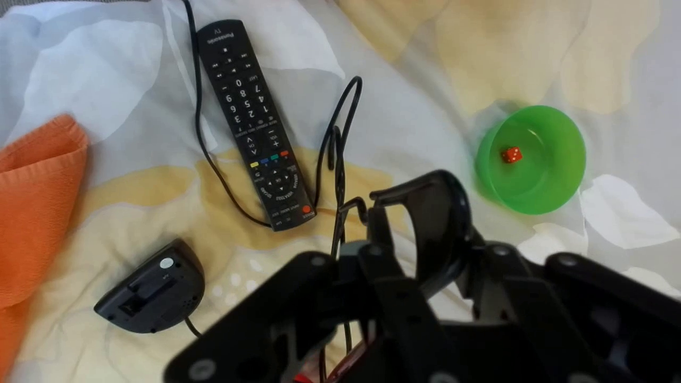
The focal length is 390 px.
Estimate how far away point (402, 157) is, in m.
0.426
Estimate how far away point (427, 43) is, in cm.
41.5
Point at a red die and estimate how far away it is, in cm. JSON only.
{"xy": [512, 155], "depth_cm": 44.1}
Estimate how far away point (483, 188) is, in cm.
44.6
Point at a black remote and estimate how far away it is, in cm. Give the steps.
Pixel: (225, 49)
Edge pixels: (214, 22), (295, 226)
Size in pixels = √((295 − 214)² + (226 − 22)²) = 219 px
Real size ≈ 21.2 cm
Distance from the camera = focal length × real size ÷ size in pixels = 390 × 21.2 ÷ 219 = 37.8 cm
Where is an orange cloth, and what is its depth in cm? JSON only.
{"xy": [43, 158], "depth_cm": 36.0}
